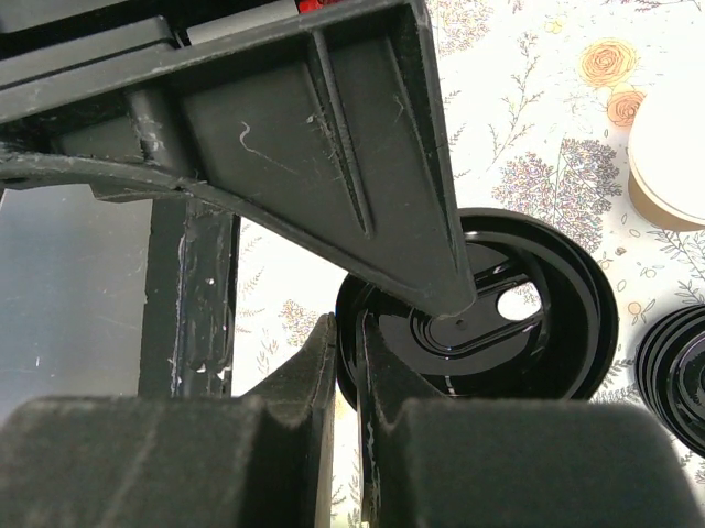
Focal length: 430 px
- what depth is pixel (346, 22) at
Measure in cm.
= 9.0
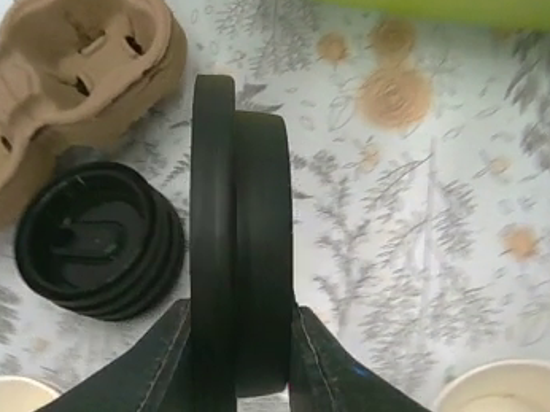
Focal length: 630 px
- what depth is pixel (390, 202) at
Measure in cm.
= 38.4
